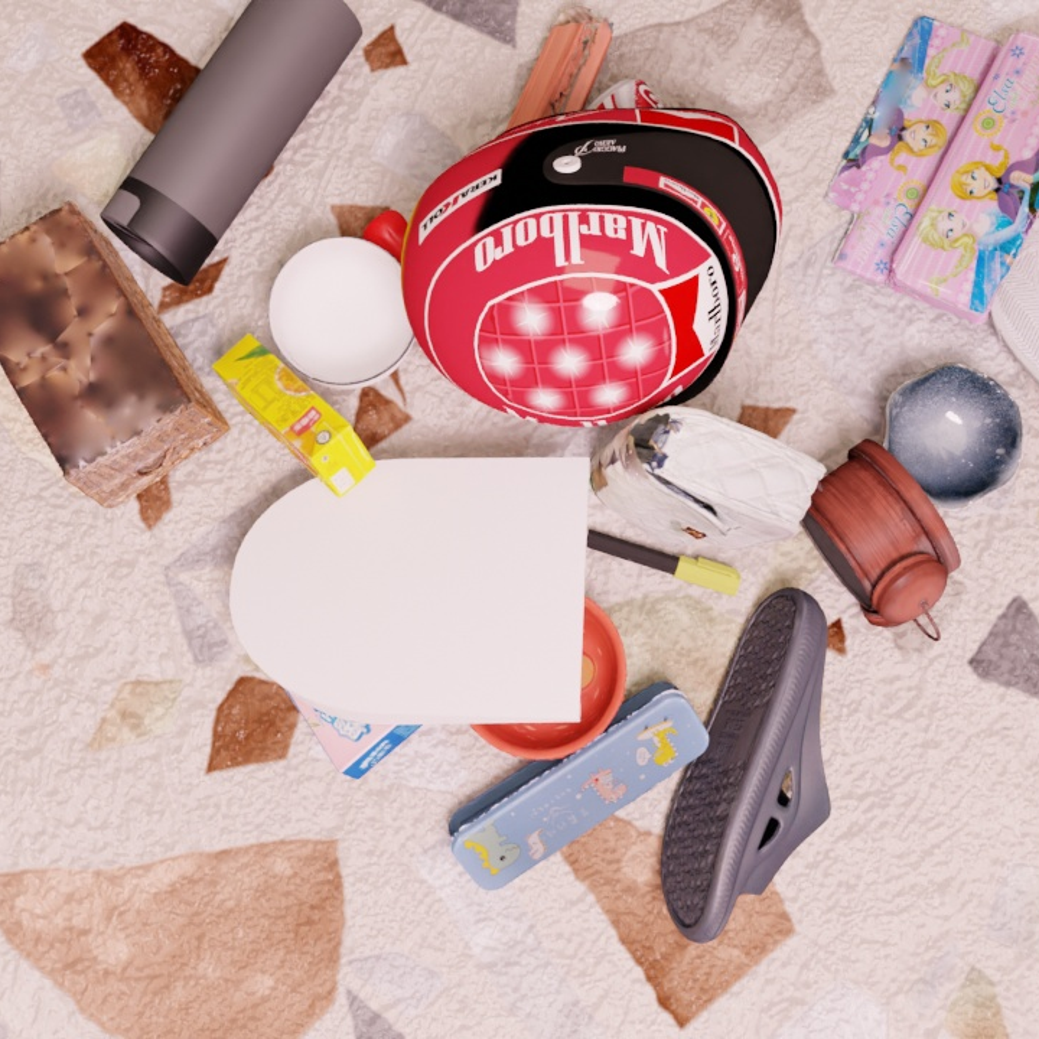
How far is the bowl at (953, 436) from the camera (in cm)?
102.3
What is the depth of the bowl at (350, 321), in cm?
101.3
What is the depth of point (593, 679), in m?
0.97
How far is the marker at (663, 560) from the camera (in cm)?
102.5
